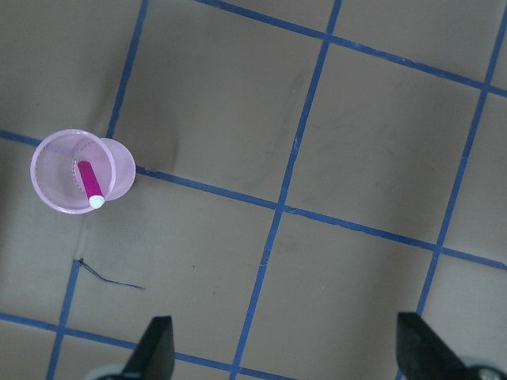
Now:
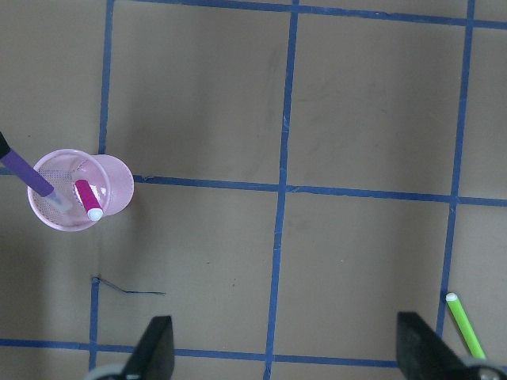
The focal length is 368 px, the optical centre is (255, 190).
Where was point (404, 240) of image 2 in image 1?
[385, 278]
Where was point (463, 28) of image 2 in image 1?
[479, 91]
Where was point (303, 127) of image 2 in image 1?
[312, 152]
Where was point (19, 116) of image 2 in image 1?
[31, 84]
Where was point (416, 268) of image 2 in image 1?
[390, 307]
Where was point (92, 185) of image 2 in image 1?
[95, 169]
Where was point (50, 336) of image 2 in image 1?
[18, 311]
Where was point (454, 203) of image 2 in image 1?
[438, 252]
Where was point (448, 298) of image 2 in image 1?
hidden
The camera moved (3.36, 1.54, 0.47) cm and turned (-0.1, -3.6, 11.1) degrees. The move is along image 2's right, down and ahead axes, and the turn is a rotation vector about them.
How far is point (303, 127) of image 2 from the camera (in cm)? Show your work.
Match in image 1: (312, 152)
Lens distortion: small
Without the rotation = (312, 152) rotated by (0.1, 3.6, -11.1) degrees = (327, 138)
Disparity in x = 327 - 303 = 24 px
Pixels from centre = 327 - 255 = 72 px
Depth = (focal length * move right - pixels from centre * move ahead) / disparity = (368 * 3.36 - 72 * 0.47) / 24 = (1236.48 - 33.84) / 24 = 1202.64 / 24 = 50.1 cm
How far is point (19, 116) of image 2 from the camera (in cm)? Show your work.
Match in image 1: (31, 84)
Lens distortion: small
Without the rotation = (31, 84) rotated by (0.1, 3.6, -11.1) degrees = (46, 128)
Disparity in x = 46 - 19 = 27 px
Pixels from centre = 46 - 255 = -209 px
Depth = (focal length * move right - pixels from centre * move ahead) / disparity = (368 * 3.36 - (-209) * 0.47) / 27 = (1236.48 - (-98.23)) / 27 = 1334.71 / 27 = 49.4 cm
